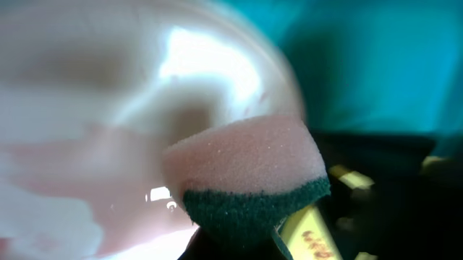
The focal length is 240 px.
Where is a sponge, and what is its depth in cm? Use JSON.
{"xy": [244, 172], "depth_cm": 6.8}
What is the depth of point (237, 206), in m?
0.065
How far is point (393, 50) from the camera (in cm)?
16.8
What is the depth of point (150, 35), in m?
0.108
